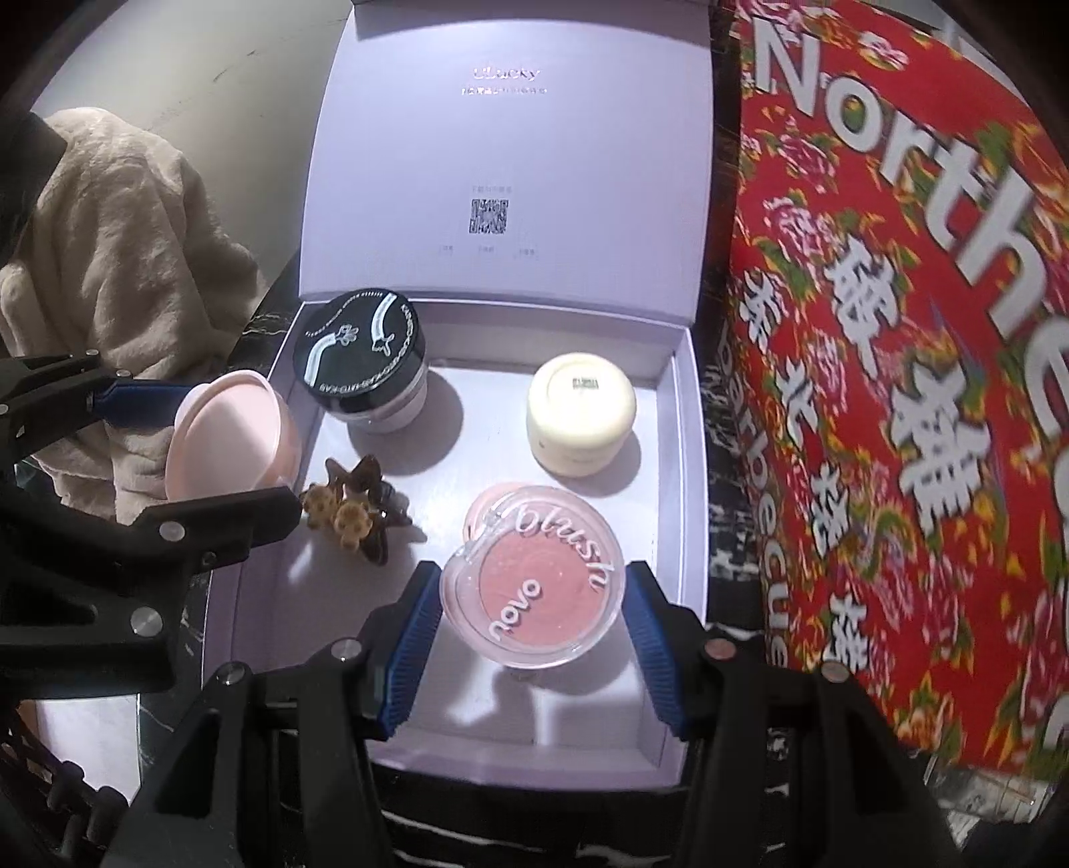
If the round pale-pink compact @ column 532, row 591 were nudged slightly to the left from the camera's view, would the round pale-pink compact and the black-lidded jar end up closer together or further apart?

Closer together

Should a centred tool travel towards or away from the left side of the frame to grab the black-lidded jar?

Towards

